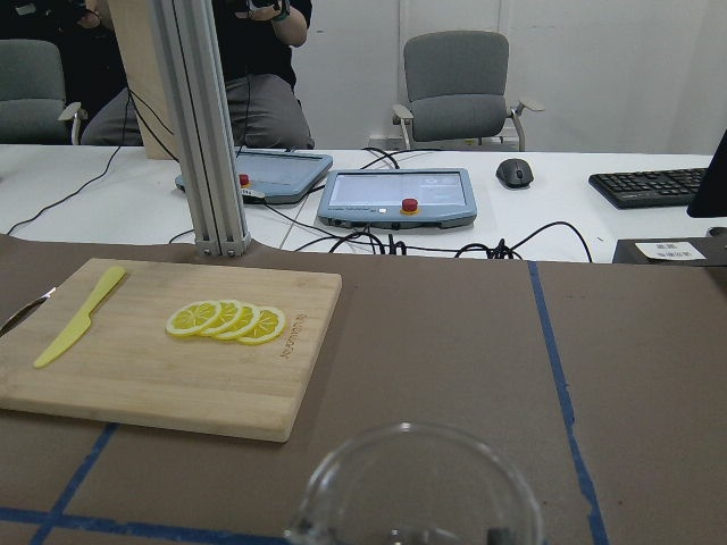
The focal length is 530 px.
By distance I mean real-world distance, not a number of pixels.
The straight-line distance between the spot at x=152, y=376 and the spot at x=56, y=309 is 18.2 centimeters.
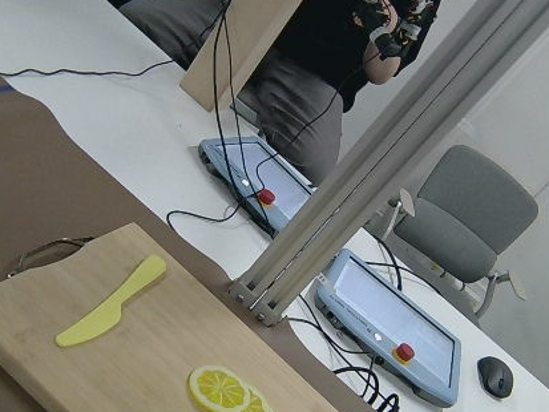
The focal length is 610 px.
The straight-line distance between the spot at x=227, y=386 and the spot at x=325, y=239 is 18.4 centimeters.
